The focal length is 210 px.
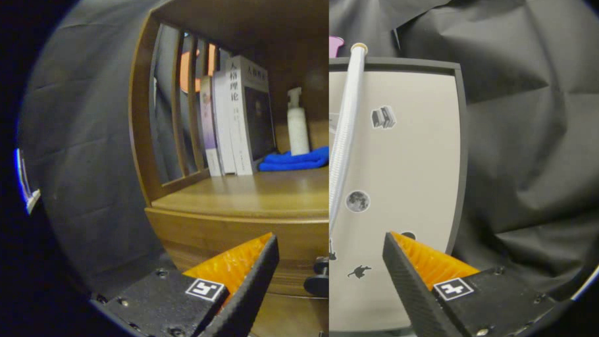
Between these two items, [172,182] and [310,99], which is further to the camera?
[310,99]

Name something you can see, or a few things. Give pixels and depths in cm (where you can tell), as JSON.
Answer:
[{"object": "pump bottle", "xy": [297, 123], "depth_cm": 47.9}, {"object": "white hose", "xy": [345, 123]}, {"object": "pale panel", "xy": [407, 176]}, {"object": "countertop", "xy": [243, 195], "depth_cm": 28.7}, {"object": "blue cloth", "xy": [295, 160], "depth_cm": 40.5}, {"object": "wooden cabinet", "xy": [223, 228], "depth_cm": 22.5}]

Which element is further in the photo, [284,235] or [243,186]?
[243,186]

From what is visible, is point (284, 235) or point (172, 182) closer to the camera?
point (284, 235)

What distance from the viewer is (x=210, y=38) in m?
0.38

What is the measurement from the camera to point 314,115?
19.94 inches

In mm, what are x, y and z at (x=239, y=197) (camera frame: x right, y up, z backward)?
(-83, -46, -283)

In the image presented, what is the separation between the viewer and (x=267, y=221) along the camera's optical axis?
0.679 ft

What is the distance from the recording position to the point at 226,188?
33.0cm

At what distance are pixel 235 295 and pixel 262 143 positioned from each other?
410mm

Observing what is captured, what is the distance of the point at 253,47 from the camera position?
481 millimetres

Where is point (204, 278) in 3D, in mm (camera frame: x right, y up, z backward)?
(-50, -63, -84)

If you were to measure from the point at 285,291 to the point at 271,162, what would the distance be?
0.895 feet

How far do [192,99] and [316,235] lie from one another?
371mm

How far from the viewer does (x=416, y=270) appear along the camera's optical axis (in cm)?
8.4

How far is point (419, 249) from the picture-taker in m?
0.11

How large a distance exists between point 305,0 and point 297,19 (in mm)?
80

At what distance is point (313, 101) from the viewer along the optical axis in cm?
49.8
